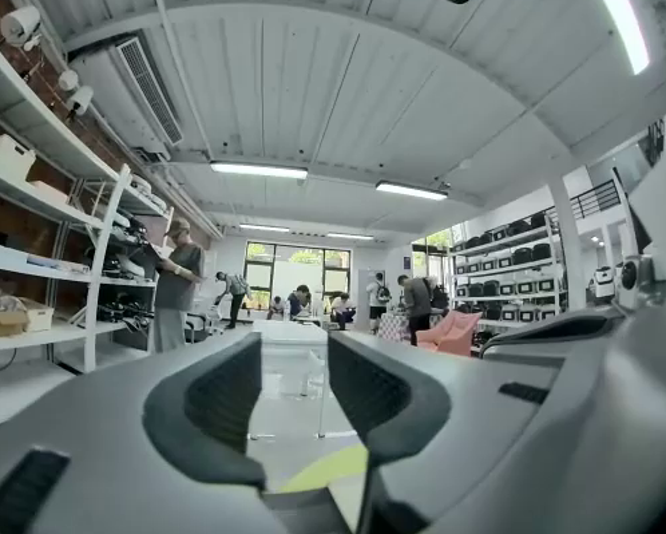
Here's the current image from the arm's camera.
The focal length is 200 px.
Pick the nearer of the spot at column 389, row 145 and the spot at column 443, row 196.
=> The spot at column 389, row 145.
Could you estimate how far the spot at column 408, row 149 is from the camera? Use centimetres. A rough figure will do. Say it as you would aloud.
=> Two hundred twenty-seven centimetres.
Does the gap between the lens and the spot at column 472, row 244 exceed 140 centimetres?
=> Yes.
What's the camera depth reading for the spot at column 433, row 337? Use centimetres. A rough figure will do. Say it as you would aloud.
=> Two hundred sixty-six centimetres.
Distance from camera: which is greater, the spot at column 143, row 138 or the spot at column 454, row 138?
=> The spot at column 454, row 138.
